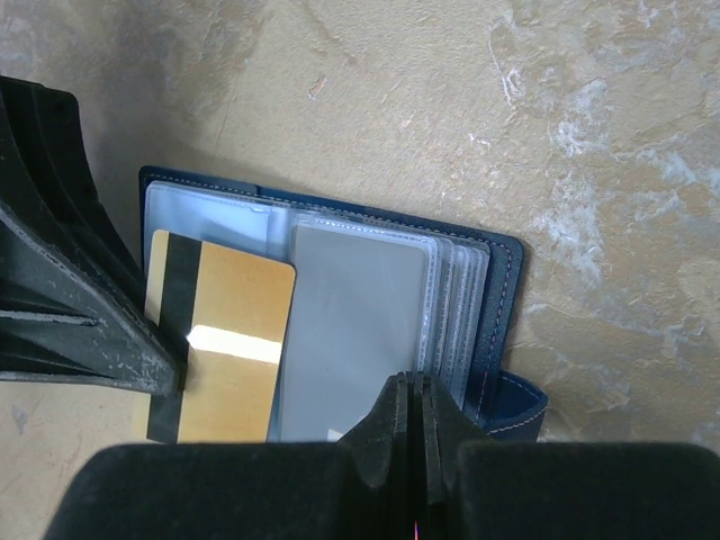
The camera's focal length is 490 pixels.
[request] Which side edge of the image is the gold card at (233, 325) not close to, right or left?
[reply] Right
[request] A hand reaching in from which edge of the photo is less likely to knock the card holder at (504, 305), right or left?
[reply] Left
